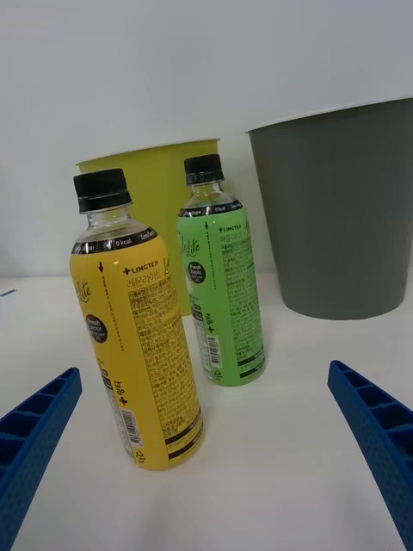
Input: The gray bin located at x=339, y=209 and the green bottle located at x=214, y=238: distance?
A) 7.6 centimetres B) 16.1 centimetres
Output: B) 16.1 centimetres
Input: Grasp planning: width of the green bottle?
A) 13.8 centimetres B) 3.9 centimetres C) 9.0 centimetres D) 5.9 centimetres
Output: D) 5.9 centimetres
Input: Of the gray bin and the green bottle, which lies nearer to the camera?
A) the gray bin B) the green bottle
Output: B) the green bottle
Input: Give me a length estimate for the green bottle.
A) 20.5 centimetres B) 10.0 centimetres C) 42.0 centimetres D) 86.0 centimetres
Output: A) 20.5 centimetres
